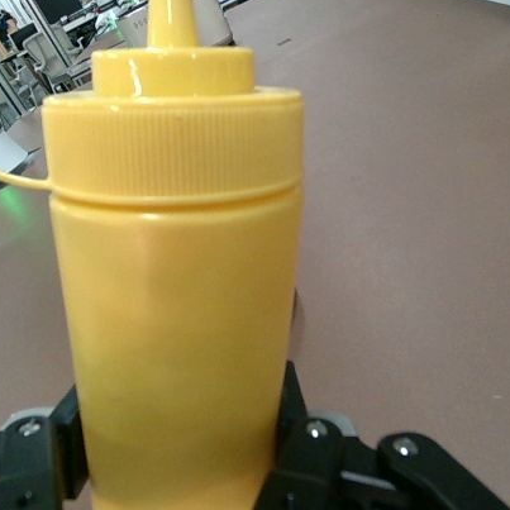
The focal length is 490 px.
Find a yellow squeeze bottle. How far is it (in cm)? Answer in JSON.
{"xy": [175, 161], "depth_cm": 8.2}
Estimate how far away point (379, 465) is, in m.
0.11
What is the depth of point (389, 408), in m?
0.29
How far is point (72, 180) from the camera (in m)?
0.09
